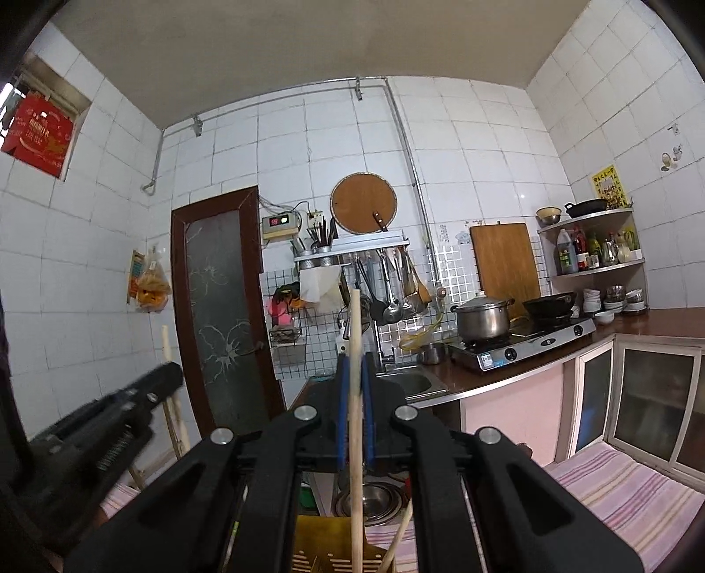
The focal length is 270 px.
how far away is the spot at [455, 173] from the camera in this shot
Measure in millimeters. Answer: Estimated at 1505 millimeters.
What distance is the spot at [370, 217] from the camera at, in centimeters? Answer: Approximately 146.0 centimeters.
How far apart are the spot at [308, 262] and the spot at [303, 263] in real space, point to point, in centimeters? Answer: Around 2.6 centimeters.
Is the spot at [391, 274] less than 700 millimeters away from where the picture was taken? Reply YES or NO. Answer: NO.
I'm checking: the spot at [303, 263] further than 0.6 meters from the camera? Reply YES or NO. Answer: YES.
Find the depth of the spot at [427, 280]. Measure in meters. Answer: The depth is 1.427 meters.
